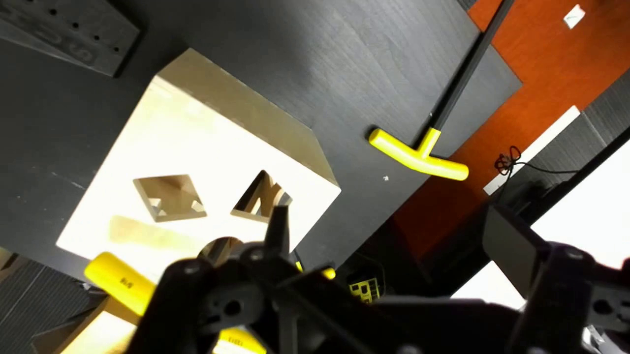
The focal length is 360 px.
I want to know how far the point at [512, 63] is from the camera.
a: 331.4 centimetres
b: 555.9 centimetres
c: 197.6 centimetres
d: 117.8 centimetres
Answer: d
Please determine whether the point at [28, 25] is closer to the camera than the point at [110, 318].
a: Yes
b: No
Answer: a
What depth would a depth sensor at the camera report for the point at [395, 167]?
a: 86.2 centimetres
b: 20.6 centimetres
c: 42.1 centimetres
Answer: c
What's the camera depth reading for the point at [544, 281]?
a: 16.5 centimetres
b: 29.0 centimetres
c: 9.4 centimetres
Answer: c
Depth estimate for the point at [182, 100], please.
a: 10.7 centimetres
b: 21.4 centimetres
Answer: b
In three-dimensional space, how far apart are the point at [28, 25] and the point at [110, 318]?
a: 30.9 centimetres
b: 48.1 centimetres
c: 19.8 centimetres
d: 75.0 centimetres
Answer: a
